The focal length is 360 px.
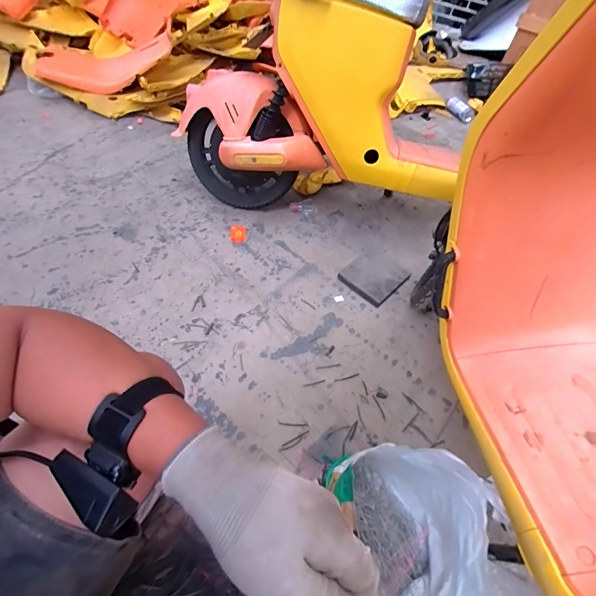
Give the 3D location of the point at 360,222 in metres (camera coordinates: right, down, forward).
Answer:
(0.228, -0.280, 1.318)

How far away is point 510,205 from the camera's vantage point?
54.0cm

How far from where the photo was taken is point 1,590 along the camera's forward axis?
295 millimetres

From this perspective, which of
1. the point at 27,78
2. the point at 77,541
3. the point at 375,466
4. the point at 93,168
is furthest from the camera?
the point at 27,78

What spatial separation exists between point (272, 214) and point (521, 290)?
2.881 feet

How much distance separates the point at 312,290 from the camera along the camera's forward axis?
1.098 metres

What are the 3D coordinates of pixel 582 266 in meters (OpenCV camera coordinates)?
(0.466, -0.052, 0.605)

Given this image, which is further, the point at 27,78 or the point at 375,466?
the point at 27,78

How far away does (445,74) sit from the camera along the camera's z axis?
214.8cm

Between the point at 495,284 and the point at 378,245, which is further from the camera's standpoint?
the point at 378,245

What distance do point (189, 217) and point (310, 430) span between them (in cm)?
84.8

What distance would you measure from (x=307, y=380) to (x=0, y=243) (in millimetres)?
1081

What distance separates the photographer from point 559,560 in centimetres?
51.2

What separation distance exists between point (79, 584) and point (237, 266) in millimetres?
870

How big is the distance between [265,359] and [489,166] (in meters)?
0.653

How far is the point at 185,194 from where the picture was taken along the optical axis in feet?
4.401

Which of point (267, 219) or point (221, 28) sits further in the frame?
point (221, 28)

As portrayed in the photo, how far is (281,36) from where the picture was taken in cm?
88.4

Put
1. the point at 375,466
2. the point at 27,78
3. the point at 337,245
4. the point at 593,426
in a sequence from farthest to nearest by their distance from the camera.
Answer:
the point at 27,78 > the point at 337,245 > the point at 375,466 > the point at 593,426

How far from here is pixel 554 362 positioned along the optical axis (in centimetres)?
68.2

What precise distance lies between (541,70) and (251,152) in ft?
2.706

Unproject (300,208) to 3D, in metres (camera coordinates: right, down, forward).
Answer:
(0.007, -0.332, 1.321)

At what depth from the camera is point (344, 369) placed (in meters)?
0.941
